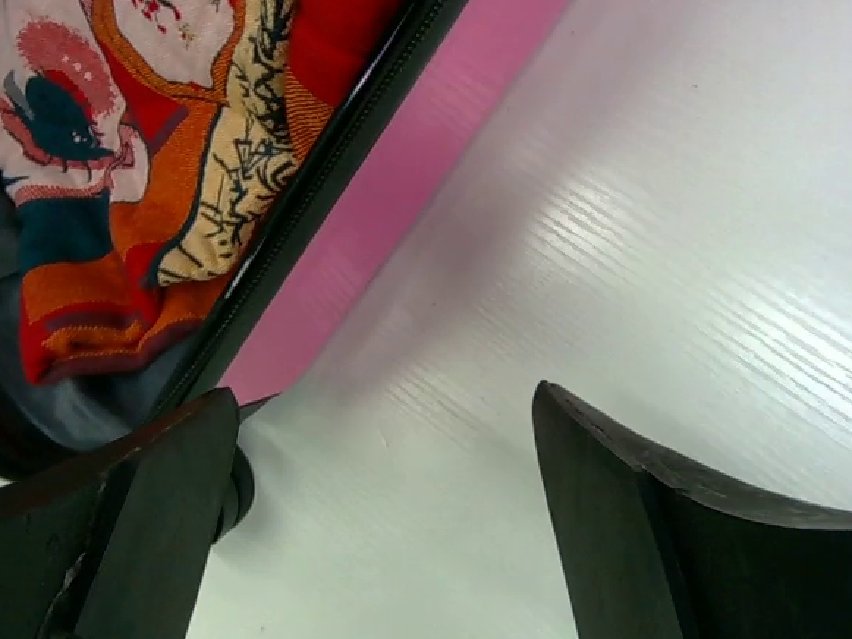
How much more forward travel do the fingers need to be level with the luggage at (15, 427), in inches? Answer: Around 1.1 in.
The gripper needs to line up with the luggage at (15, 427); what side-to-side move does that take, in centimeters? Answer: 14.1 cm to the left.
